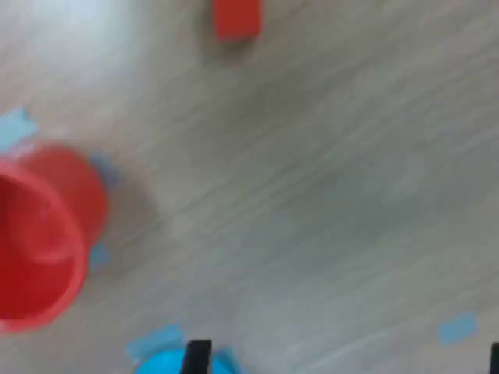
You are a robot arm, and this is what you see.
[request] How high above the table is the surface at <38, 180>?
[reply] Roughly 7.3 centimetres
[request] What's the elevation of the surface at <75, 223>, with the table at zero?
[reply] Roughly 7.4 centimetres
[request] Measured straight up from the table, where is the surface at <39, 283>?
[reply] Roughly 3.4 centimetres
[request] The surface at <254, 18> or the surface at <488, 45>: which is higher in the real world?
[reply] The surface at <254, 18>
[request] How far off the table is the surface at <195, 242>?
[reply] Roughly 0.0 centimetres
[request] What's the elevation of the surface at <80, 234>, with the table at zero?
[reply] Roughly 7.4 centimetres
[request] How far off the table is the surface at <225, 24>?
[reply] Roughly 2.6 centimetres
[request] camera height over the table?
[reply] Roughly 29.7 centimetres
